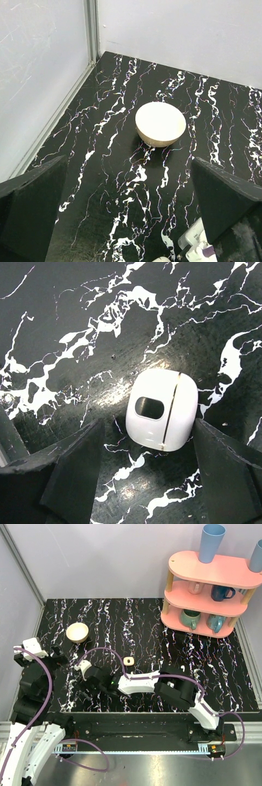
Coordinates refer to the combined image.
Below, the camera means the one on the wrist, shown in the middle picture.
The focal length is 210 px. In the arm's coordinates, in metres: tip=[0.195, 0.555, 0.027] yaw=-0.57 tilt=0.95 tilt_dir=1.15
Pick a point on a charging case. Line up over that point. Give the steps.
Charging case: pixel (162, 409)
Spot straight below the gripper: (146, 423)
Offset right in the image ≈ 0.013 m
Offset up in the image ≈ 0.009 m
Image right, in the arm's axes = (cos(yaw), sin(yaw)) = (cos(-0.57), sin(-0.57)) = (0.842, -0.540)
Image up, in the arm's axes = (-sin(yaw), cos(yaw)) = (0.540, 0.842)
Move = offset right × image right + offset up × image up = 0.013 × (0.842, -0.540) + 0.009 × (0.540, 0.842) = (0.016, 0.001) m
Target = tip + move = (0.195, 0.555) + (0.016, 0.001) = (0.211, 0.556) m
Length of the move = √(0.016² + 0.001²) = 0.016 m
Lined up before the move (within 0.02 m)? 0.016 < 0.02, so yes
